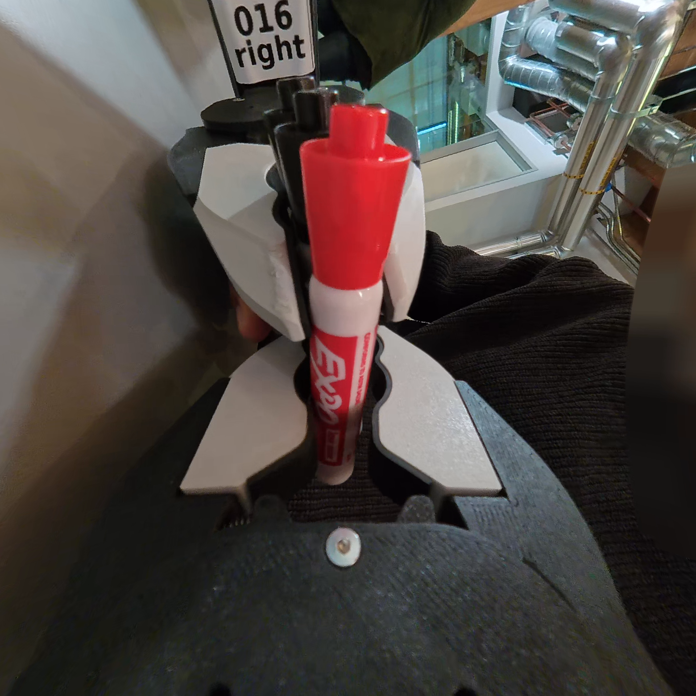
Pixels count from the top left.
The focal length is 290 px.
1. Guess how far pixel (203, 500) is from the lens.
about 6 centimeters
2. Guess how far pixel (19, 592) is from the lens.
about 6 centimeters
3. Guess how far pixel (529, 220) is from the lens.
about 303 centimeters
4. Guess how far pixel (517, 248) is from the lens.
about 300 centimeters
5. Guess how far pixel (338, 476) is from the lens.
about 11 centimeters
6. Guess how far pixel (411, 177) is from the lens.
about 9 centimeters
